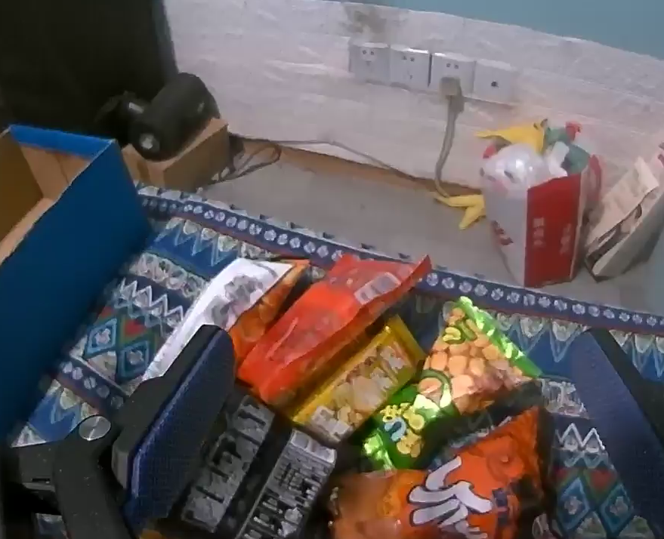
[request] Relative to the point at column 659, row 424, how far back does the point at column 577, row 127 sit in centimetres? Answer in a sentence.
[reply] The distance from the camera to the point at column 577, row 127 exceeds that to the point at column 659, row 424 by 65.9 centimeters.
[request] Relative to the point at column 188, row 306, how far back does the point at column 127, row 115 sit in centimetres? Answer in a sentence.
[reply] The distance from the camera to the point at column 127, row 115 exceeds that to the point at column 188, row 306 by 57.4 centimeters.
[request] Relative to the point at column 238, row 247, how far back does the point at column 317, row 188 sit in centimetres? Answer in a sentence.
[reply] The distance from the camera to the point at column 317, row 188 exceeds that to the point at column 238, row 247 by 63.7 centimeters.
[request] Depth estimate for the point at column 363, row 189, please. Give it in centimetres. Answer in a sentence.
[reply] From the viewpoint of this photo, the point at column 363, row 189 is 105.9 centimeters away.
